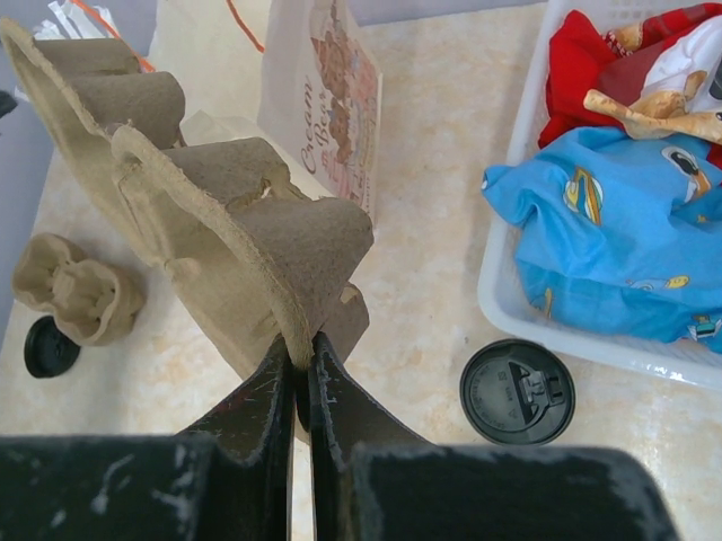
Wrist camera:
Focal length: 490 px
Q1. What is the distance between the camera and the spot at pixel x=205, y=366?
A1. Roughly 0.616 m.

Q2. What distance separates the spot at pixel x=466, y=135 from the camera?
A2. Roughly 0.579 m.

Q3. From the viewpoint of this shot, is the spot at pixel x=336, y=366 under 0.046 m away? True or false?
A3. False.

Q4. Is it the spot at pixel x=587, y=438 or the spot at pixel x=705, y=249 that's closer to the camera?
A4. The spot at pixel x=705, y=249.

